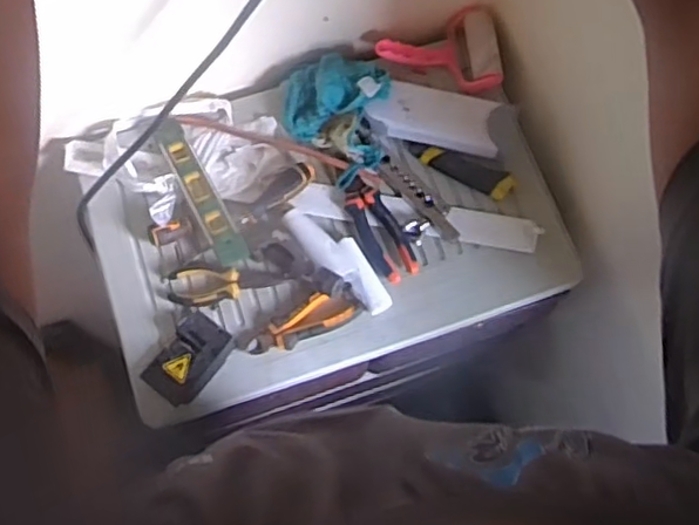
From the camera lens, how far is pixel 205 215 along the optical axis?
90.3 centimetres

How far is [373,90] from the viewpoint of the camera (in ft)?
2.956

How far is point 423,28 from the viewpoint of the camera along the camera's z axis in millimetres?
983

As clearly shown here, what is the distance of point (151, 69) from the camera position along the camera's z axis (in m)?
0.923

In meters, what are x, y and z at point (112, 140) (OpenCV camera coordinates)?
(-0.317, -0.164, 0.948)

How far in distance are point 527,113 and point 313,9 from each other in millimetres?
323

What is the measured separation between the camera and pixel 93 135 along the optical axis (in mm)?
962

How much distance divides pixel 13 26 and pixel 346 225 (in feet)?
2.049

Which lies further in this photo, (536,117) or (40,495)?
(536,117)

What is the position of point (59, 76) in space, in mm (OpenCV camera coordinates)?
(-367, -235, 897)

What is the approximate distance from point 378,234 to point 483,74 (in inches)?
10.85

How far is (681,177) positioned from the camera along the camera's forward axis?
11.23 inches

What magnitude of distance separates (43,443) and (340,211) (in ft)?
1.556

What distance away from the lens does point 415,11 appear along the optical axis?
0.966 meters

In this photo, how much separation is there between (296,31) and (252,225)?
0.840 feet

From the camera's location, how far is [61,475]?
90.3 centimetres

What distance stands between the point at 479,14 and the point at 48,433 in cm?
78.9

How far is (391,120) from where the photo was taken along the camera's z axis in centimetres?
94.4

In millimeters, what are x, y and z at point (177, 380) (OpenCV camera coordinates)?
(-214, 147, 886)
